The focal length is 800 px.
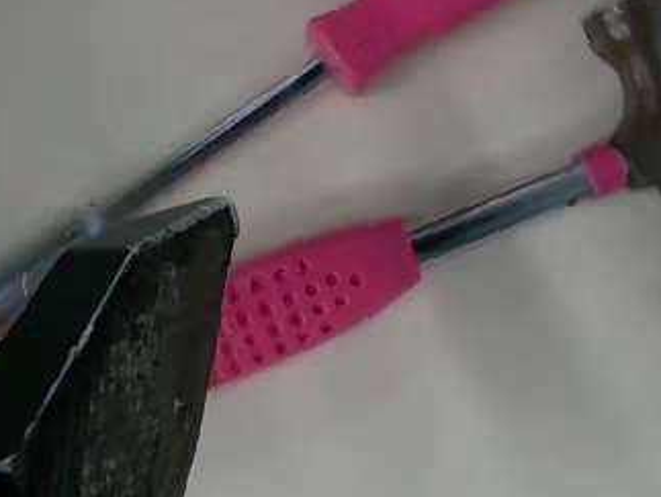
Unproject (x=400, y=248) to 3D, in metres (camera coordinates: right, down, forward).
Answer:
(0.014, 0.000, 0.164)

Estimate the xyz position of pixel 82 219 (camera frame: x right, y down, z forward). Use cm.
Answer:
(-4.9, -0.6, 16.8)

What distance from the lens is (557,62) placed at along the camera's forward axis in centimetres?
17.8

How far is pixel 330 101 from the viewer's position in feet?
0.57

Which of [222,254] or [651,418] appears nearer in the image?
[222,254]

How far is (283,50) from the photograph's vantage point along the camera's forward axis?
0.17 metres

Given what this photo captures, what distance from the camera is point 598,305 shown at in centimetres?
17.6

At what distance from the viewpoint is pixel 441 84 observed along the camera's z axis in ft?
0.58

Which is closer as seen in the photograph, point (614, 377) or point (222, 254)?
point (222, 254)

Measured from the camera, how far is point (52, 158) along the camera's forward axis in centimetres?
16.8

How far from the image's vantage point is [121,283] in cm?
7.0

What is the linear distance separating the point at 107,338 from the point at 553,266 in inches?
5.01

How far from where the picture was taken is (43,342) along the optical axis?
65mm

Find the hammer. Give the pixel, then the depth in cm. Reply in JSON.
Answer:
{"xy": [455, 238], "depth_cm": 17.2}

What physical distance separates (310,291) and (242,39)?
5.6cm

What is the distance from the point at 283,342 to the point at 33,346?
0.10m

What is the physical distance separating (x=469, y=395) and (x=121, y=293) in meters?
0.12
